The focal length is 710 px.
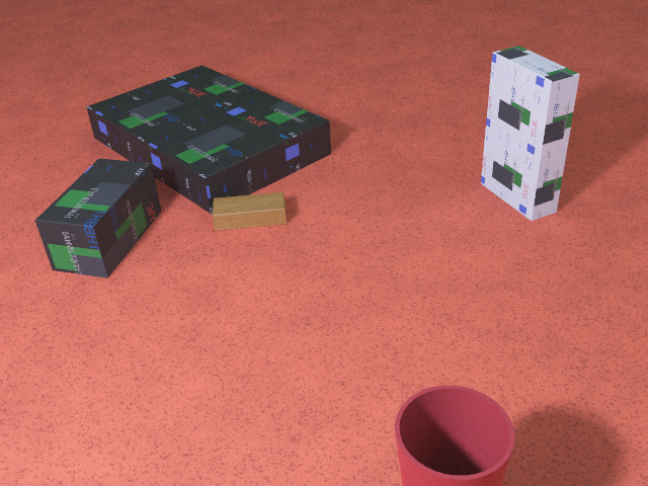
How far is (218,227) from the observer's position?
0.849 meters

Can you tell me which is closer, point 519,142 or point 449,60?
point 519,142

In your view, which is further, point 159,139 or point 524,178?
point 159,139

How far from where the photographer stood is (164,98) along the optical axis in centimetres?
104.5

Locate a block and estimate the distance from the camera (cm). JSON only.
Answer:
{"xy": [249, 211], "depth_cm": 84.2}

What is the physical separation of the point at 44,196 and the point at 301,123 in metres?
0.353

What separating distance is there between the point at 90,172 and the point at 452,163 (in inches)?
18.18

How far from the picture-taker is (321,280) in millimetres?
766

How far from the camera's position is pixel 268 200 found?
33.77 inches

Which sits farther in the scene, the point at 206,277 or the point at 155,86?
the point at 155,86

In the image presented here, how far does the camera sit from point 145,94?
3.478ft

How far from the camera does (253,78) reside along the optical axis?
122.3 centimetres

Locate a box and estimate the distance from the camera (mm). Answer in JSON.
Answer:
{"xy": [528, 130], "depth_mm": 791}

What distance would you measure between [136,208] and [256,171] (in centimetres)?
16.2

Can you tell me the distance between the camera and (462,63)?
1230 millimetres

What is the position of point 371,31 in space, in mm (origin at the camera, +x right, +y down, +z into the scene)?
(91, -409, 1379)

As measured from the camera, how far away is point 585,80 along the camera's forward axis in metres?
1.147

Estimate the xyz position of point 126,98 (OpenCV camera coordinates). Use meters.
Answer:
(-0.292, -0.213, 1.052)

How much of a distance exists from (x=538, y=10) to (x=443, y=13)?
0.187 m
